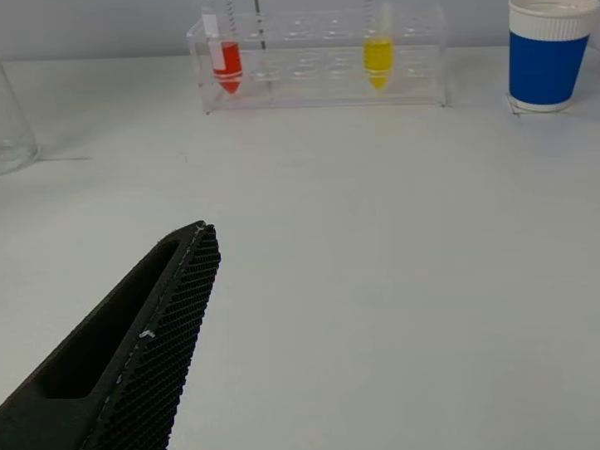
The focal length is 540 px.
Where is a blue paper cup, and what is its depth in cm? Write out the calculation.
Position in the image: (550, 15)
Edge pixels: (509, 51), (583, 51)
Span in the image = 583 − 509 = 74 px
True span ≈ 6.2 cm
Depth = focal length × true span / span in the image = 540 × 6.2 / 74 = 45.2 cm
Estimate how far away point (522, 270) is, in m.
0.328
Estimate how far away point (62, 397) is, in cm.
7.8
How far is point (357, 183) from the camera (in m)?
0.413
